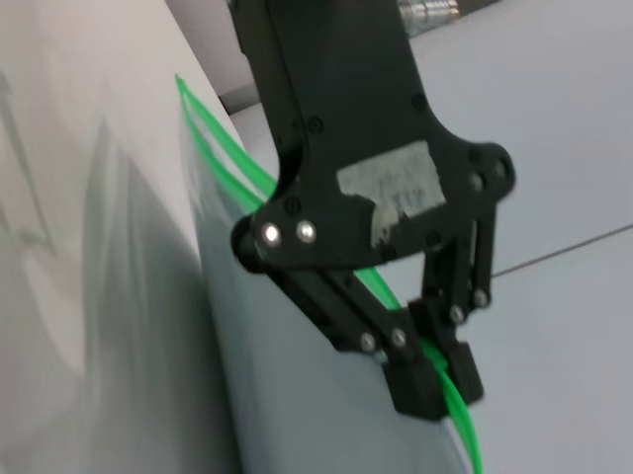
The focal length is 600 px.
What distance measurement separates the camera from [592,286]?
546mm

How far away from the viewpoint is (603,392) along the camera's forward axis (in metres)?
0.50

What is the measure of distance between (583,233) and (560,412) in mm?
175

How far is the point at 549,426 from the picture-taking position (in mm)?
498

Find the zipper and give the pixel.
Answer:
(223, 142)

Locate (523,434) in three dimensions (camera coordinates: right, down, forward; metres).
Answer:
(0.165, 0.162, 0.499)

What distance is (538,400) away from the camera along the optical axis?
50.9cm

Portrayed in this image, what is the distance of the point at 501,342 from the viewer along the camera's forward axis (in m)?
0.54

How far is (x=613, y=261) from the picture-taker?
21.84 inches

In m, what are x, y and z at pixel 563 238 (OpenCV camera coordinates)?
(0.230, 0.000, 0.579)

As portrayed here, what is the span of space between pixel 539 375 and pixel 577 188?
0.20 meters

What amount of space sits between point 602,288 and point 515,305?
7.7 centimetres

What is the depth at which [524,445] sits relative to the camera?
0.49 meters

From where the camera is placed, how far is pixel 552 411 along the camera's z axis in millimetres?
503
